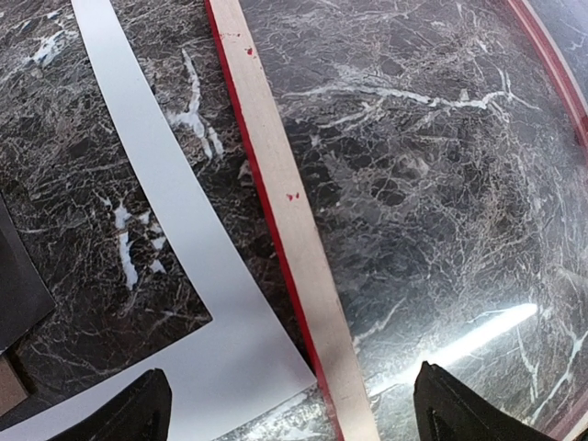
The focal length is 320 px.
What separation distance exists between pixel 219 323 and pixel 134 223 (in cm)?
5.9

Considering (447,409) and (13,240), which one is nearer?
(447,409)

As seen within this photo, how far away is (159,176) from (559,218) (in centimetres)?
27.9

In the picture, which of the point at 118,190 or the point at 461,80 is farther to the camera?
the point at 461,80

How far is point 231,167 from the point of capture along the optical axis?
14.5 cm

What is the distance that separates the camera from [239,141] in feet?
0.487

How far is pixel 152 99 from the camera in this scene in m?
0.144

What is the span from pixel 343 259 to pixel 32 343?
0.532 feet

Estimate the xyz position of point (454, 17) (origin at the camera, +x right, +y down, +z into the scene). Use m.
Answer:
(0.141, -0.170, 0.199)

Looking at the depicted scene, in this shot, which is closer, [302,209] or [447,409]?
[447,409]

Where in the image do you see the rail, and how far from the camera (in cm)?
(166,211), 13.6 cm

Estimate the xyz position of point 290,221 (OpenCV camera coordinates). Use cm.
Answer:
(0.2, 0.0, 13.3)

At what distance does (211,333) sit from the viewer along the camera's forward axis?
0.131 m

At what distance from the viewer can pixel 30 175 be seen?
4.97 inches

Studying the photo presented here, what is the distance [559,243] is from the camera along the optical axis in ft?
0.590

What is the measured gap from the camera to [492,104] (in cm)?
18.7

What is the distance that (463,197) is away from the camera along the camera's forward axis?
0.167m

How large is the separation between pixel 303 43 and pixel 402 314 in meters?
0.160
